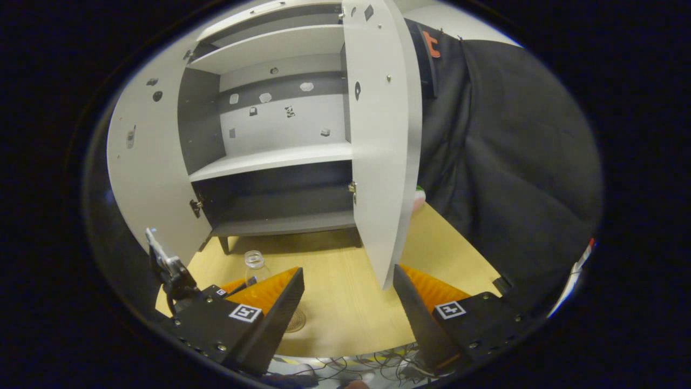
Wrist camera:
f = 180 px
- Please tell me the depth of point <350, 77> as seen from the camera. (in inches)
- around 11.2 in
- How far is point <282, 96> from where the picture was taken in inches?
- around 20.2 in
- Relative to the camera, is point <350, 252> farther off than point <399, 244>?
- yes
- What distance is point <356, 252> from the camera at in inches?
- around 20.5 in
